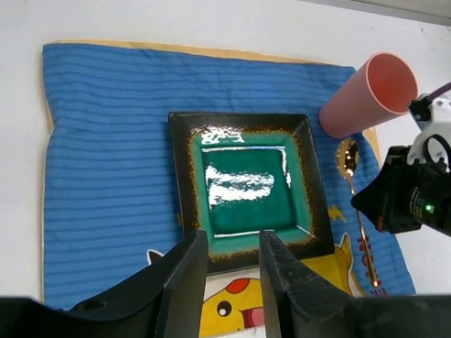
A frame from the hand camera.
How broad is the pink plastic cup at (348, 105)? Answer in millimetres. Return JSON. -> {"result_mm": 73}
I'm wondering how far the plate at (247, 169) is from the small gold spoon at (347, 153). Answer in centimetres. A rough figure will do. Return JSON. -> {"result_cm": 14}
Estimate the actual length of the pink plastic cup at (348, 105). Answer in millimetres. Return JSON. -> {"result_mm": 136}
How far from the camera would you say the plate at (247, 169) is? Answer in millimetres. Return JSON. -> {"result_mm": 485}
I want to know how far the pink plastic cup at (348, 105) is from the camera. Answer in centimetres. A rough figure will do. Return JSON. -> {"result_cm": 48}
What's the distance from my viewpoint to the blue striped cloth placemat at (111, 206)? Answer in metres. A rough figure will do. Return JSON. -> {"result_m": 0.42}
